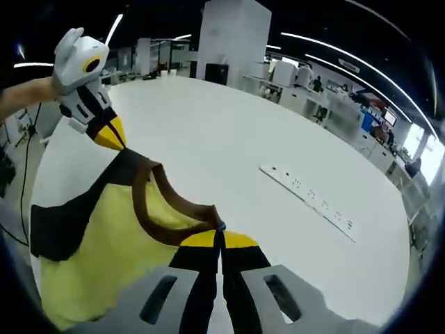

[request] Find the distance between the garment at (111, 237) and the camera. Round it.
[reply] 14 centimetres
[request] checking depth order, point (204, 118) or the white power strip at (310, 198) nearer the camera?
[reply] the white power strip at (310, 198)
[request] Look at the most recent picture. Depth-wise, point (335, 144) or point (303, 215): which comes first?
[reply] point (303, 215)
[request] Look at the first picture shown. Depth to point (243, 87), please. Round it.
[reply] 259 centimetres
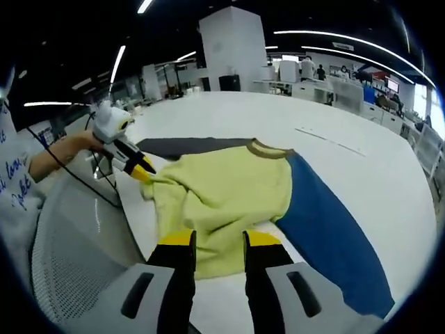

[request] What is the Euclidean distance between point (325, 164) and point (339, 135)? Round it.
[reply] 23 centimetres
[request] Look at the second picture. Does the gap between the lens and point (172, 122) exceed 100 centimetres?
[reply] no
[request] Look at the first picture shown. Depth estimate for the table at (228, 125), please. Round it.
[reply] 46 centimetres
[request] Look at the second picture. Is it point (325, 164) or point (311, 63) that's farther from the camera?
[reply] point (311, 63)
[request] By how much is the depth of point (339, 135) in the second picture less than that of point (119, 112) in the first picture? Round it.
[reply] 8 centimetres
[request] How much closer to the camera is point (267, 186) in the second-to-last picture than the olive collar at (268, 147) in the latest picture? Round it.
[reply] 11 centimetres
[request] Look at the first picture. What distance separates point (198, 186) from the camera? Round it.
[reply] 26 centimetres
